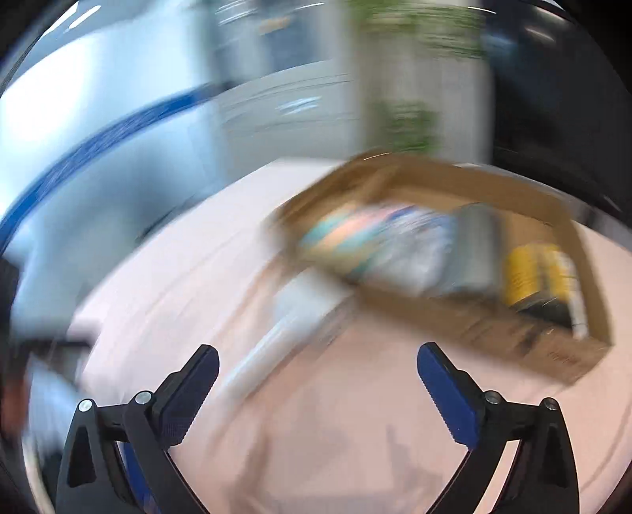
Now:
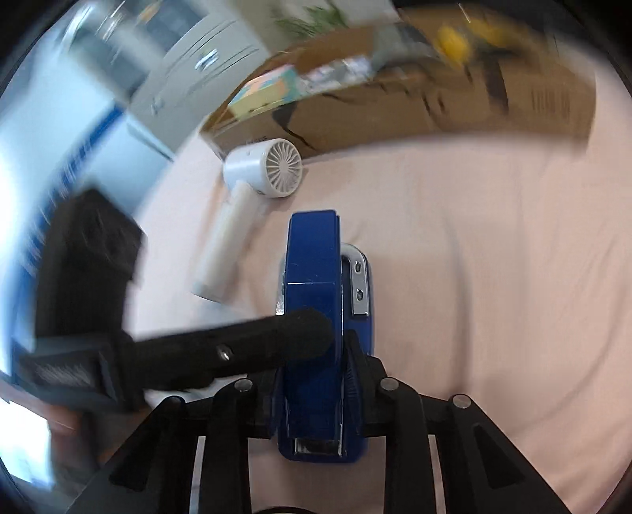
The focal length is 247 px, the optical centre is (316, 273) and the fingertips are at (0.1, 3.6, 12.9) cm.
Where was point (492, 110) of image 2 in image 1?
[514, 350]
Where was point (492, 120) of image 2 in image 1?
[510, 355]
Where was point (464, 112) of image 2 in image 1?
[494, 343]
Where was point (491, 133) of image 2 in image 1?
[506, 361]
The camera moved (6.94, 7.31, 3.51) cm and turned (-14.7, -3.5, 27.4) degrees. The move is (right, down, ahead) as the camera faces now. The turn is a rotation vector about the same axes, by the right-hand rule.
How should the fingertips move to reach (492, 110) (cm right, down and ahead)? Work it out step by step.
In image 1: (514, 350)
Lens distortion: too large to triangulate
Estimated depth ≈ 14.2 cm
Right of the camera ≈ 16.0 cm
Down from the camera ≈ -14.8 cm
From the fingertips = (right, down, depth) - fingertips = (16.0, -14.8, 14.2) - (0.1, 3.6, 12.9) = (15.9, -18.4, 1.3) cm
Between the fingers? no
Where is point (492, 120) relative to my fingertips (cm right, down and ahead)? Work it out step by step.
In image 1: (510, 355)
Lens distortion: too large to triangulate
Estimated depth ≈ 15.1 cm
Right of the camera ≈ 16.4 cm
Down from the camera ≈ -14.3 cm
From the fingertips = (right, down, depth) - fingertips = (16.4, -14.3, 15.1) - (0.1, 3.6, 12.9) = (16.3, -17.9, 2.2) cm
Between the fingers? no
